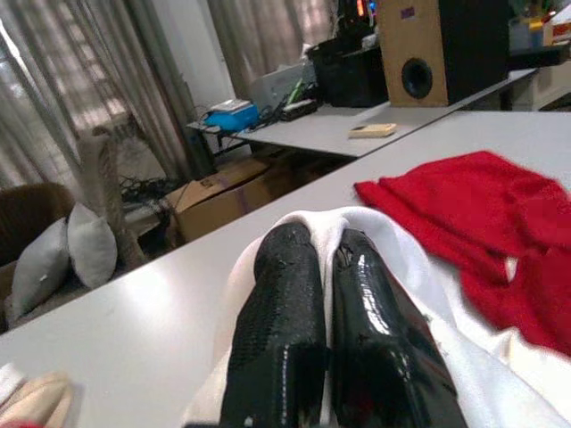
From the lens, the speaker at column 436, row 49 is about 905mm away.
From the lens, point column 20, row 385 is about 399mm away.
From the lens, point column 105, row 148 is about 1150mm away.
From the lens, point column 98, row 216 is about 1230mm away.
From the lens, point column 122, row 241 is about 1245mm away.
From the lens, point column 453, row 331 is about 70mm away.
